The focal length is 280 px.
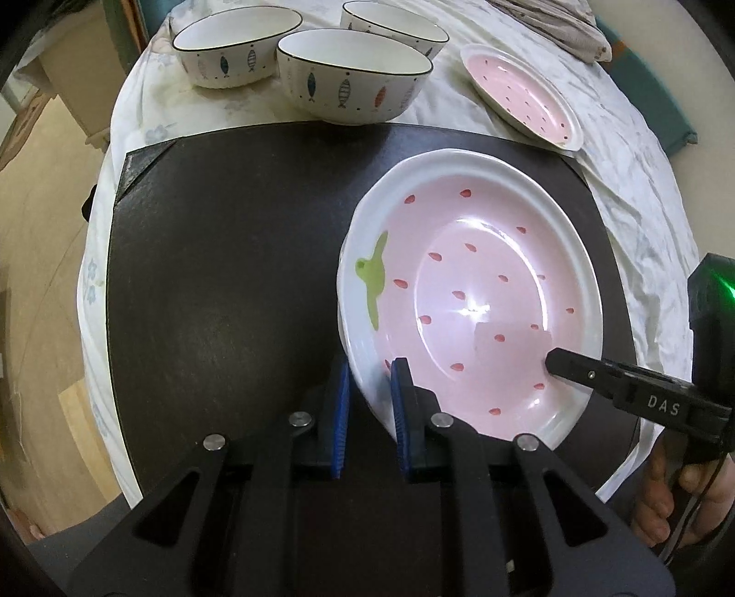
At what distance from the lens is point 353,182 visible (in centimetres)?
17.7

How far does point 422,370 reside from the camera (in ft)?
0.48

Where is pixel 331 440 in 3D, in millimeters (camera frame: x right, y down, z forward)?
(-10, 40, 71)

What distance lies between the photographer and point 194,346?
0.436 feet

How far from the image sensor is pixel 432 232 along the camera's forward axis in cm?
16.7

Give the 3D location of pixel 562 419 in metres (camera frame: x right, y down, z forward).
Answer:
(0.130, 0.084, 0.146)

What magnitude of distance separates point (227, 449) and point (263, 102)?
0.23 m

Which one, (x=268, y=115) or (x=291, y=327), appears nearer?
(x=291, y=327)

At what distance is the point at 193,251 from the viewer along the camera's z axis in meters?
0.14

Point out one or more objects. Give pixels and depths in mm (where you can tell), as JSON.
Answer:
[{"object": "pink strawberry-pattern plate", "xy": [478, 293], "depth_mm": 169}, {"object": "white cloth", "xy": [642, 183]}, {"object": "wooden floor", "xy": [42, 276]}, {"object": "dark mat", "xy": [220, 276], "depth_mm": 144}]

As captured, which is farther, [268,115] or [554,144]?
[554,144]

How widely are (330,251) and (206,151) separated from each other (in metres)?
0.12

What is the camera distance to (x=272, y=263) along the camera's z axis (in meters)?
0.15

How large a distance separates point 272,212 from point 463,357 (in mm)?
143

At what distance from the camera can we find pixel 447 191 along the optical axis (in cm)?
16.4

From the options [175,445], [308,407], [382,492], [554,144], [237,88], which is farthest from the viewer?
[554,144]

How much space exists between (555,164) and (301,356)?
0.33 metres

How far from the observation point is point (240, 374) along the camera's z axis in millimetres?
137
